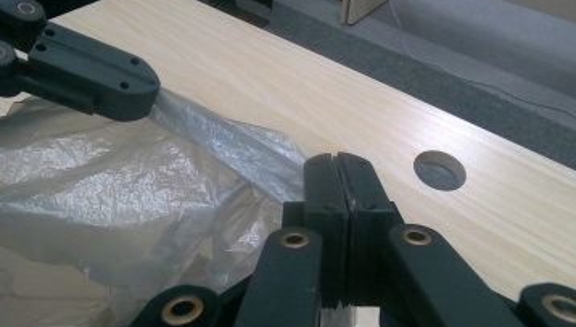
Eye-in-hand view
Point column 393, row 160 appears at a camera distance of 13.5 inches.
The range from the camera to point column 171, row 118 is 5.1 inches.
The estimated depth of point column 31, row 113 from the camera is 5.2 inches.
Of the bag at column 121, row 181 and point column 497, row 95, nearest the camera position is the bag at column 121, row 181.
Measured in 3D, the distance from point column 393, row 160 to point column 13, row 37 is 11.7 inches.
